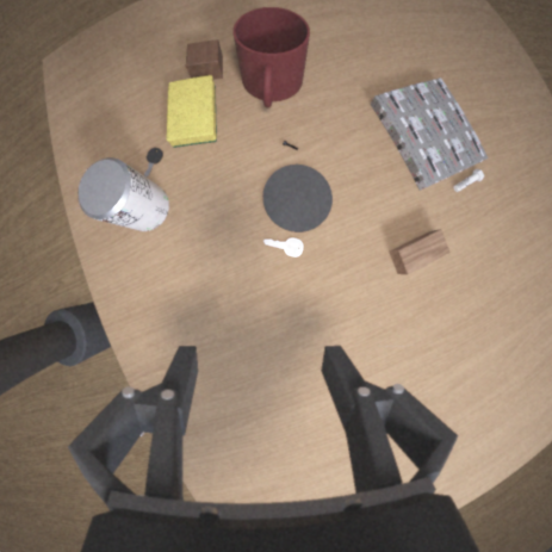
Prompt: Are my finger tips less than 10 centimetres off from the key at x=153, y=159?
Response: Nope

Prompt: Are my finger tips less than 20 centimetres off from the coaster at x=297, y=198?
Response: Nope

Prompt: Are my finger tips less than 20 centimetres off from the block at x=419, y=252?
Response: Nope

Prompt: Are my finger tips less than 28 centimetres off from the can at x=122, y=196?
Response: Yep

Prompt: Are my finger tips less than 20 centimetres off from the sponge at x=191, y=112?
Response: Nope

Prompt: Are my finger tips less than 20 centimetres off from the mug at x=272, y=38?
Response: Nope

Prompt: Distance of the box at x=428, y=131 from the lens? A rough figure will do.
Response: 32 centimetres

